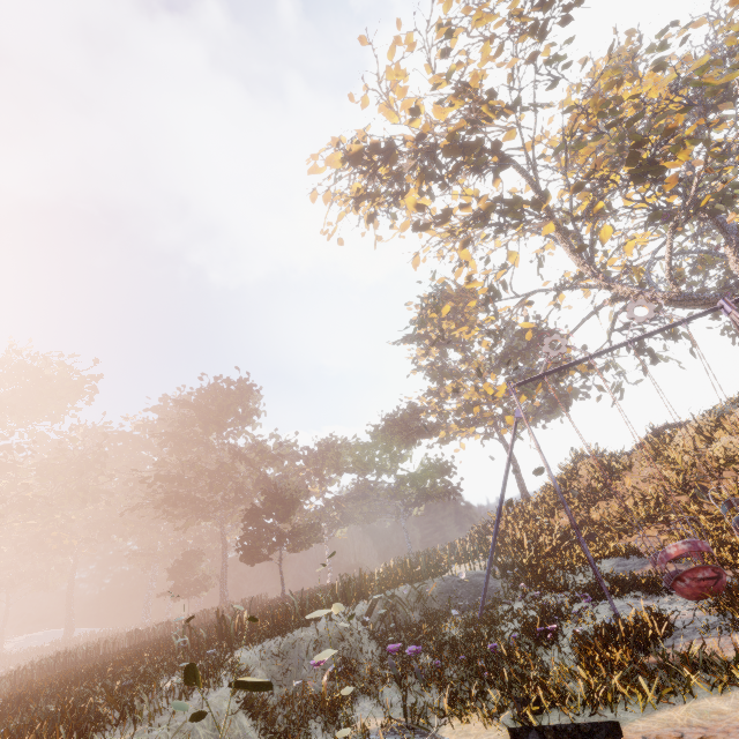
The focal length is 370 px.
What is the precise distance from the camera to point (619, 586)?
10.5m

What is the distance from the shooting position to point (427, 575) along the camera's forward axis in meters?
15.9

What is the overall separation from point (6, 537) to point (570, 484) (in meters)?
67.8

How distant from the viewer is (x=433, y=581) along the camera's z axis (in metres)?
14.5

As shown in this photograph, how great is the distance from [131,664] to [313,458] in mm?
43049

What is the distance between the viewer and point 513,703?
5223 mm

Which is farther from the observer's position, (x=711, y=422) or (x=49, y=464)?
(x=49, y=464)

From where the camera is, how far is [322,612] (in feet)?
16.8

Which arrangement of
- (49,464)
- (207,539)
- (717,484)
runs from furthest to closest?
(207,539) > (49,464) > (717,484)

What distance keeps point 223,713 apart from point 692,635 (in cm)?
754

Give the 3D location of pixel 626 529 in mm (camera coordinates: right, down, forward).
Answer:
(12755, 7939, 18344)

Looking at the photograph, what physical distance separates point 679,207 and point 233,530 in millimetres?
75655

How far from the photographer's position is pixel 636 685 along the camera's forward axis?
186 inches

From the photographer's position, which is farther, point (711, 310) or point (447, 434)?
point (447, 434)

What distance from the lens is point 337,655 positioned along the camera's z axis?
9.93 m

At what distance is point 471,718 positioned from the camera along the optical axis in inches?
202

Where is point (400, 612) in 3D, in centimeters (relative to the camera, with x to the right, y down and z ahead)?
(113, 897, 1363)

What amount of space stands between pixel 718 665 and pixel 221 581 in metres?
46.8

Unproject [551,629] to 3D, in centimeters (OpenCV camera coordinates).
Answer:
(354, 506, 719)

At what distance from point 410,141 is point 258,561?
31.5m

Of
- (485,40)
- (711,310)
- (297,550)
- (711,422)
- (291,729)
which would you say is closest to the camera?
(291,729)

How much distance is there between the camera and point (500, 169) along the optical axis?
1988cm

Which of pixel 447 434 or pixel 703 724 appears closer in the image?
pixel 703 724
